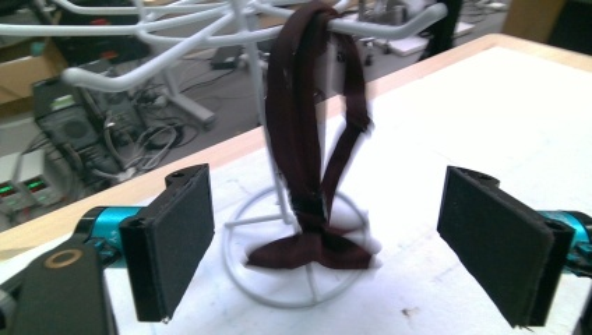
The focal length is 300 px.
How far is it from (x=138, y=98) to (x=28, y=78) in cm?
68.1

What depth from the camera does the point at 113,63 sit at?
7.459ft

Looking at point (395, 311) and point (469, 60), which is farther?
point (469, 60)

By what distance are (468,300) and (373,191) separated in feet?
0.421

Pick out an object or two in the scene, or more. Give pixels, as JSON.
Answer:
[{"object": "dark strap", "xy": [307, 140]}]

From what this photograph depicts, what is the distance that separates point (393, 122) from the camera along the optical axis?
0.407 meters

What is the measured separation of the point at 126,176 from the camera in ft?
4.354

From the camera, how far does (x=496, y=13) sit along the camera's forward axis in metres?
2.510

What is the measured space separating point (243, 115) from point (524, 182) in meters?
1.514

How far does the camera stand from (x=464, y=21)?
7.972ft

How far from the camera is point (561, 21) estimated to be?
1770mm

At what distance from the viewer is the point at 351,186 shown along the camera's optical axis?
0.329 m

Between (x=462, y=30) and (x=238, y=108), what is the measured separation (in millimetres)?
1837

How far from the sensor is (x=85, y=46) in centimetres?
213.5

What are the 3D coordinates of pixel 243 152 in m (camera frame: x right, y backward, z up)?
(-0.070, -0.403, 0.020)

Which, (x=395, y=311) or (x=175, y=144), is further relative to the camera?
(x=175, y=144)

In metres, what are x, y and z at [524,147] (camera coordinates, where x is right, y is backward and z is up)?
(0.266, -0.351, 0.024)

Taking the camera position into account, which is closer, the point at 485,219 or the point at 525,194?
the point at 485,219
